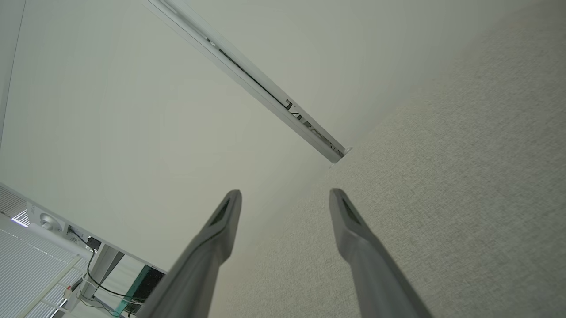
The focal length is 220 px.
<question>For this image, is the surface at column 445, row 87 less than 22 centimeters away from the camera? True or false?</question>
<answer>False.</answer>
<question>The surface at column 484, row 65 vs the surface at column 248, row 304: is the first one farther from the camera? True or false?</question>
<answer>False.</answer>
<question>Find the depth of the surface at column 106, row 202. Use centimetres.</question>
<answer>Approx. 90.2 centimeters.</answer>
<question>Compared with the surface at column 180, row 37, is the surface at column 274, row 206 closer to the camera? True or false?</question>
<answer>False.</answer>
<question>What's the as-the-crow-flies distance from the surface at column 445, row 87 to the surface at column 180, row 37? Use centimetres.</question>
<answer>Approx. 66.2 centimeters.</answer>
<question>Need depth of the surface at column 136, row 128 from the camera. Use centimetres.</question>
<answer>Approx. 74.2 centimeters.</answer>
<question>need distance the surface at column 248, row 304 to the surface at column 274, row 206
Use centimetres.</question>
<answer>Approx. 51.4 centimeters.</answer>
